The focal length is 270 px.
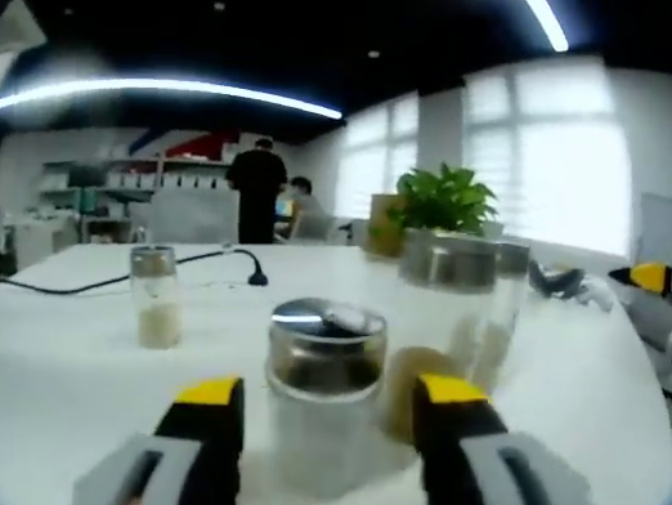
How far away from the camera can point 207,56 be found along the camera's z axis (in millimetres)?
2238

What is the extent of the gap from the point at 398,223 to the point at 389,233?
106mm

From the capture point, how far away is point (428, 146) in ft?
9.232

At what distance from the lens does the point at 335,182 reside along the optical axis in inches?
175.87

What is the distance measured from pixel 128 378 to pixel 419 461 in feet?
0.678

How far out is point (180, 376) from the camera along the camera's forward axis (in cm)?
16.3

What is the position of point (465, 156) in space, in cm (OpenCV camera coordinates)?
(132.9, -99.2, 241.6)

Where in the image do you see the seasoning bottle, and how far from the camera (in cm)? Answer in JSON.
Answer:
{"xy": [325, 393], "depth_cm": 8.0}

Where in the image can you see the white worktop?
(40, 367)

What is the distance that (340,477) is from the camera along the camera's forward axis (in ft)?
0.309

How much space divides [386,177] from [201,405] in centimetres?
358.2

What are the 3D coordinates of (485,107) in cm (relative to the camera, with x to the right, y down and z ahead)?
(152.6, -148.2, 213.5)

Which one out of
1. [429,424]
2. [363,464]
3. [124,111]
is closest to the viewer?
[429,424]

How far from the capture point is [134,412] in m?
0.110

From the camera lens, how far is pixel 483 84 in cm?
210.5

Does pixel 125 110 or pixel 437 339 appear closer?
pixel 437 339

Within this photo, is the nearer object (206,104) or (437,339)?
(437,339)

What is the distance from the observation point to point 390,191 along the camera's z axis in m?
3.364

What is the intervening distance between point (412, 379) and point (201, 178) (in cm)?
511.5
